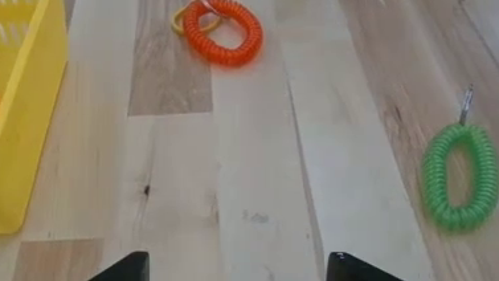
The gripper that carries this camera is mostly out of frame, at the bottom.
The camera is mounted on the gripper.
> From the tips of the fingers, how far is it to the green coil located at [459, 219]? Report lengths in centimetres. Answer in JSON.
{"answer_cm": 13.0}
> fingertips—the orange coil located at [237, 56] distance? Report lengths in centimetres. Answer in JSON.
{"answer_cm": 17.0}
